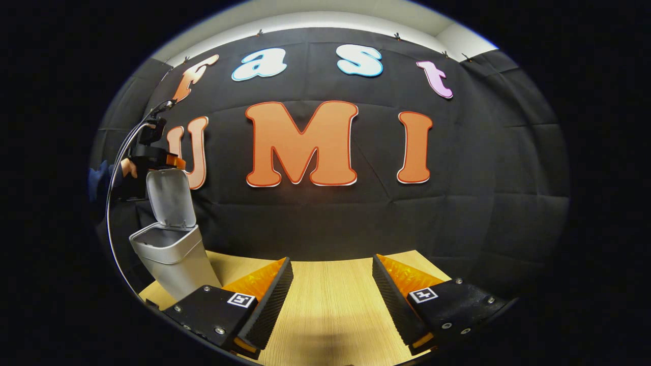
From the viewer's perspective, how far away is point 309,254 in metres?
0.671

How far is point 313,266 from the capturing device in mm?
658

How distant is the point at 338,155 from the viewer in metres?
0.588

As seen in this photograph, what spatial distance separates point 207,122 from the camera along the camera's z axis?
0.476m

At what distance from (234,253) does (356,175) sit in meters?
0.682

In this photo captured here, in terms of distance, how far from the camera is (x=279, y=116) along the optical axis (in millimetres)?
530

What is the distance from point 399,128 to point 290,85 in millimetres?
488

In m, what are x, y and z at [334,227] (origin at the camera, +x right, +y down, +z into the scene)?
(0.032, 0.190, 0.653)

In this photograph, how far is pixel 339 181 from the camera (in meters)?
0.610

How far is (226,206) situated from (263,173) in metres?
0.225

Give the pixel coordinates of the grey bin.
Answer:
(170, 259)

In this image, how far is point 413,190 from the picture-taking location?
663 mm

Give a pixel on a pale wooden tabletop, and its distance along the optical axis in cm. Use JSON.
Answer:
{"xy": [330, 305], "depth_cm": 42.3}

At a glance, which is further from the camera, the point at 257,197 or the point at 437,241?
the point at 437,241

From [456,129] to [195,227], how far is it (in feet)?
4.244

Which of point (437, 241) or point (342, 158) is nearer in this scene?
point (342, 158)

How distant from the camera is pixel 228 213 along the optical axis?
1.892 ft

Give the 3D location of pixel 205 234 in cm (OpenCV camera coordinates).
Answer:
(-57.4, 25.5, 58.6)
